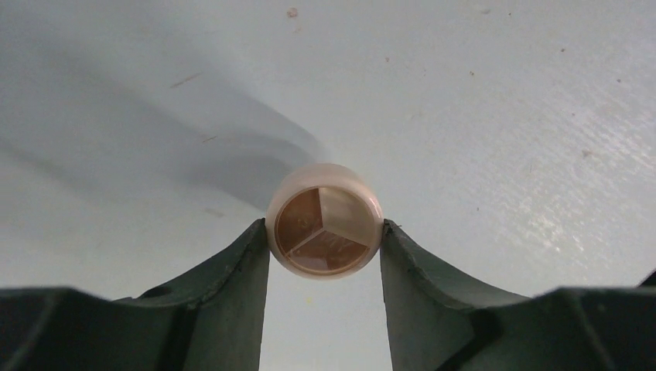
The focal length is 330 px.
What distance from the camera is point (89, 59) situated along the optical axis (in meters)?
0.148

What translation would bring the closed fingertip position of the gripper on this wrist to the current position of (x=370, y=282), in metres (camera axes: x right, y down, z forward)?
(0.025, 0.038, 0.043)

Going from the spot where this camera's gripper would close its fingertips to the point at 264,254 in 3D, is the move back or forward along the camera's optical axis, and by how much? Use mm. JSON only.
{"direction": "back", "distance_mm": 25}

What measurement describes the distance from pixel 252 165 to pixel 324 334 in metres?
0.114

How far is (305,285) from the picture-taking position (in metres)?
0.192

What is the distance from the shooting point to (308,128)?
16.1cm

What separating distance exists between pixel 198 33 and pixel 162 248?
4.43 inches

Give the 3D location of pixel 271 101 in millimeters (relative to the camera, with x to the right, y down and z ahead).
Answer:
(-28, -40, 157)

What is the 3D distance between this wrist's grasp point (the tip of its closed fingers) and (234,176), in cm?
5.5

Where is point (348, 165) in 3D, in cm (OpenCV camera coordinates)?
(0.9, -1.1, 16.8)

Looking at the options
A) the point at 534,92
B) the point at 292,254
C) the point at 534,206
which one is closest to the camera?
the point at 292,254

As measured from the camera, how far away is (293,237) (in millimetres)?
136

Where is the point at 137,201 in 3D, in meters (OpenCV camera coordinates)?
(-0.100, 0.008, 0.172)

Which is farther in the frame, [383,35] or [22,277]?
[22,277]

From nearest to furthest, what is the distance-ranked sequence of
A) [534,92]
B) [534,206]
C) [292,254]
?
[292,254]
[534,92]
[534,206]

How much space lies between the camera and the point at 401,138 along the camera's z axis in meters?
0.164

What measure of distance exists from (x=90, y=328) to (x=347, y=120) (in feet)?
0.449

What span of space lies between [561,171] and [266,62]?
159mm

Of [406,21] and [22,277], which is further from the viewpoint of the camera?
[22,277]

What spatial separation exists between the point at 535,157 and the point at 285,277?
0.148m

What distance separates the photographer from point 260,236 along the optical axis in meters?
0.123

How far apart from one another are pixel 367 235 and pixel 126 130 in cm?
12.5

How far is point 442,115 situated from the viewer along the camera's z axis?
16.1 cm

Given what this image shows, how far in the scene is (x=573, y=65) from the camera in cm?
15.5

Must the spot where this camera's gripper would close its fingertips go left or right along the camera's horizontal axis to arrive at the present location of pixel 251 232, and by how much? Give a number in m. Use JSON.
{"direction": "left", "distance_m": 0.028}

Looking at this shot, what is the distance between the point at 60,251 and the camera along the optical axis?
0.591ft
